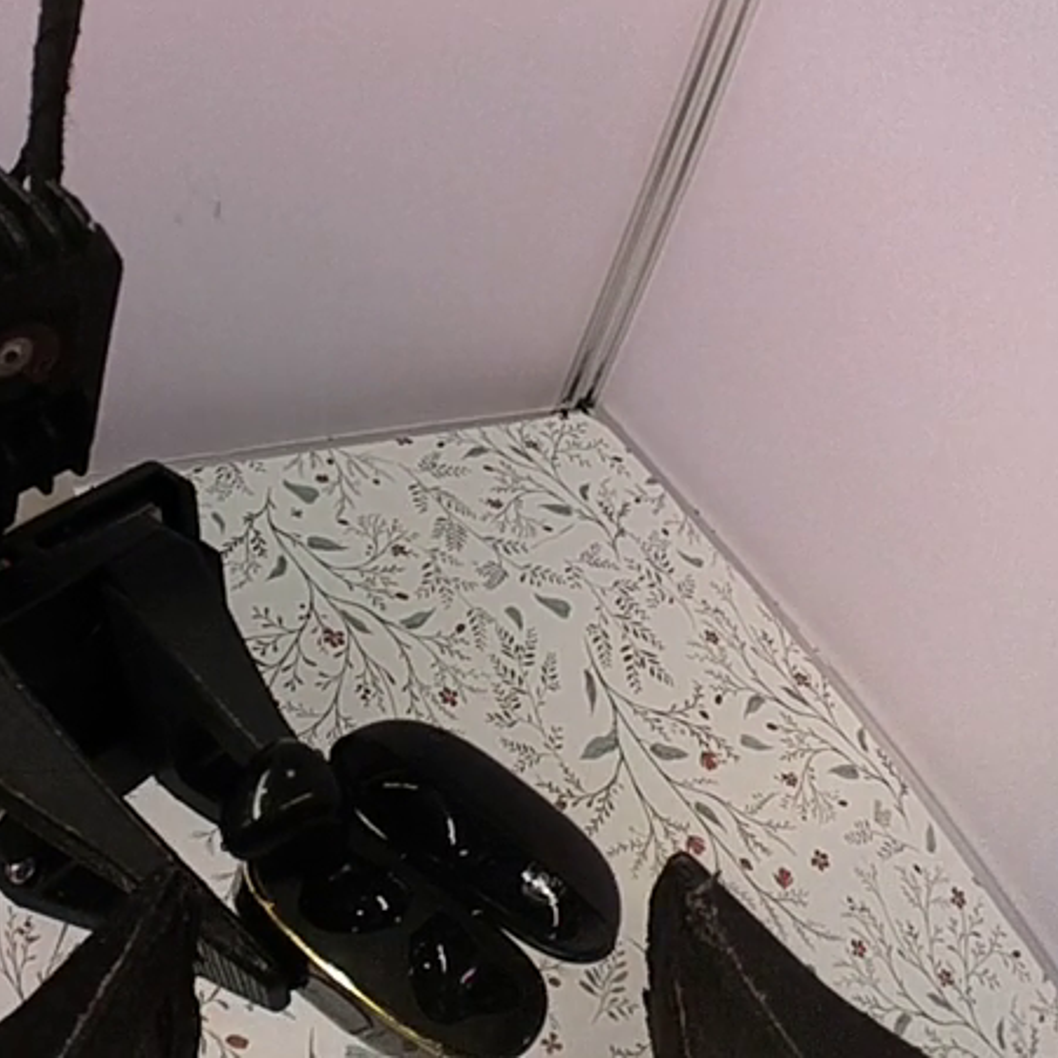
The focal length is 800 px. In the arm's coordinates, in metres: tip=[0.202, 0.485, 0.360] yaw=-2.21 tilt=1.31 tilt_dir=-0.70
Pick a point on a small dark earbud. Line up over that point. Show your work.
Small dark earbud: pixel (285, 801)
Where the gripper would land: (399, 931)
Offset right in the picture ≈ -0.019 m
Offset up in the picture ≈ 0.013 m
Picture right, in the arm's axes = (cos(yaw), sin(yaw)) = (cos(-2.21), sin(-2.21)) = (-0.597, -0.803)
Picture up, in the arm's axes = (-sin(yaw), cos(yaw)) = (0.803, -0.597)
Move = offset right * picture right + offset up * picture up = -0.019 * (-0.597, -0.803) + 0.013 * (0.803, -0.597) = (0.022, 0.007) m
Target = tip + move = (0.202, 0.485) + (0.022, 0.007) = (0.224, 0.492) m
Length of the move = sqrt(0.022^2 + 0.007^2) = 0.023 m
Already lined up (within 0.02 m)? 0.023 >= 0.02, so no
